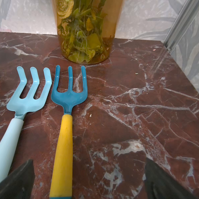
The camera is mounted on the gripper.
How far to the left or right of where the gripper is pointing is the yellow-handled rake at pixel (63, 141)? Estimate: 3.5 cm left.
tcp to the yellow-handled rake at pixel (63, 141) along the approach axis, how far Around 5.4 cm to go.
